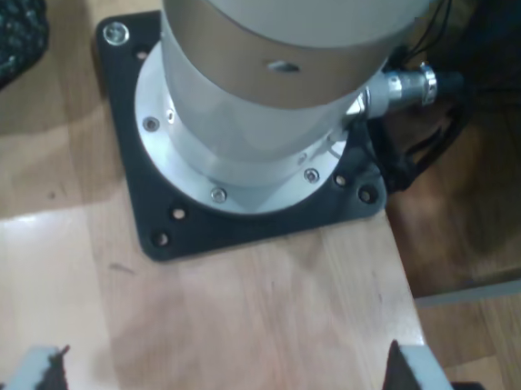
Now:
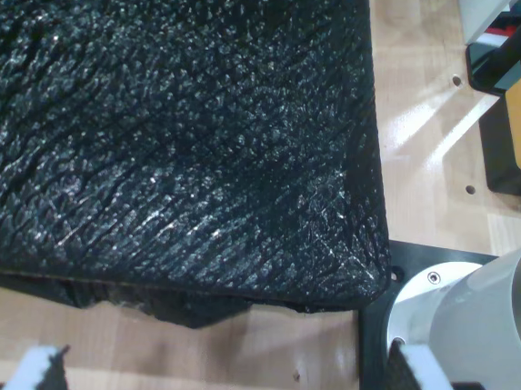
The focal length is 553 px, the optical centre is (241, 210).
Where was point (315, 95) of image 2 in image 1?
out of view
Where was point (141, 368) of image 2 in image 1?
out of view
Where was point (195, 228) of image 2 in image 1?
out of view
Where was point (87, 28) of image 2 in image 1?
out of view
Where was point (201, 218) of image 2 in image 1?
out of view
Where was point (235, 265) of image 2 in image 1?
out of view
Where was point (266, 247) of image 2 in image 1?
out of view
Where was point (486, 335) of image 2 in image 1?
[173, 67]
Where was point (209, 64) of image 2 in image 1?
out of view
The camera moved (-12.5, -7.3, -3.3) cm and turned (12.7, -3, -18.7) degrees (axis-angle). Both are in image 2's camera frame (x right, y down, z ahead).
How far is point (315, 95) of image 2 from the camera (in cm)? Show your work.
In image 1: out of view, so can't triangulate
Depth by eye: about 31.2 cm
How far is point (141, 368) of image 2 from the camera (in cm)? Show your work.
In image 1: out of view, so can't triangulate
Depth by eye: about 32.6 cm
